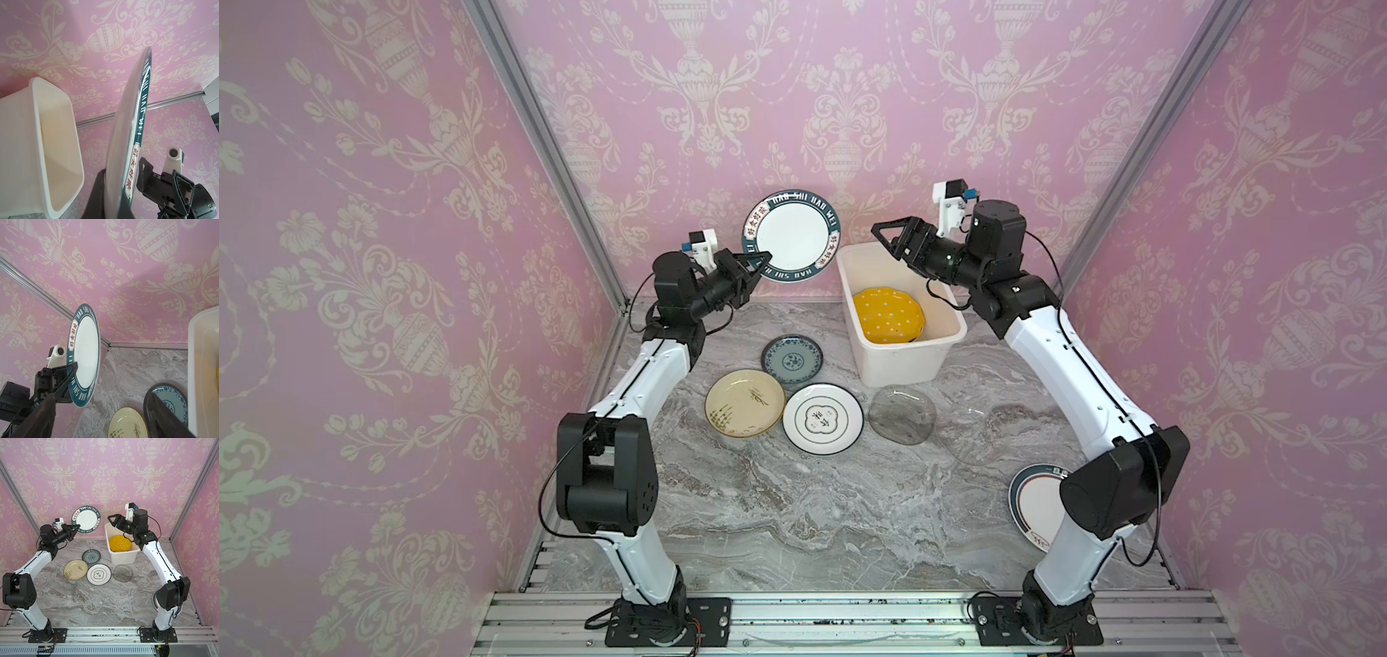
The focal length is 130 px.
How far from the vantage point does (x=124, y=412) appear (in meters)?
0.52

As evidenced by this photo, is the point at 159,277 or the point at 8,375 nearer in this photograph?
the point at 159,277

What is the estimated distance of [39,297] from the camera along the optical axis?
0.67 meters

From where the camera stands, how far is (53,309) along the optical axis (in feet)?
2.35

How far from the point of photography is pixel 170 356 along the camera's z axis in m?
0.54

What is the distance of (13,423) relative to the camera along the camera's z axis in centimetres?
29.1

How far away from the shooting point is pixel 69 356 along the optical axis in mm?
317

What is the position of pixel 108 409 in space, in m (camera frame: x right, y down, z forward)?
(-0.006, 0.355, 0.605)

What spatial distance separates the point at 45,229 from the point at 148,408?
46.1 centimetres

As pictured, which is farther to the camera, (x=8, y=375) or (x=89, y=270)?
(x=8, y=375)

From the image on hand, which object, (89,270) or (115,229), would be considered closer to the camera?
(115,229)

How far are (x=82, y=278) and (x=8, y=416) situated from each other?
16.83 inches

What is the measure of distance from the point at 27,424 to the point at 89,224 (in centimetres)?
36.0

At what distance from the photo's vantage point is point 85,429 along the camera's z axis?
636 millimetres

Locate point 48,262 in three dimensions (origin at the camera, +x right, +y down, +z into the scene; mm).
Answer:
(-233, -233, 468)

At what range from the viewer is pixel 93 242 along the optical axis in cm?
32.8

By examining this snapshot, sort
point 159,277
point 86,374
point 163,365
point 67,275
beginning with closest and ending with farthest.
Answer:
point 86,374 → point 159,277 → point 67,275 → point 163,365

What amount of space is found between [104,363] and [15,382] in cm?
47.2

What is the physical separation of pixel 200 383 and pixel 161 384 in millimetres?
214

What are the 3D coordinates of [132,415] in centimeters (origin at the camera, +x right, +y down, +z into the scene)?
(8.5, 30.6, 49.4)

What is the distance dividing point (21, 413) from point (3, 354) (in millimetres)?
393

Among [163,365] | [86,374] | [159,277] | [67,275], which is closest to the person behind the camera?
[86,374]

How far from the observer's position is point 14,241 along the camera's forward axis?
44.4cm
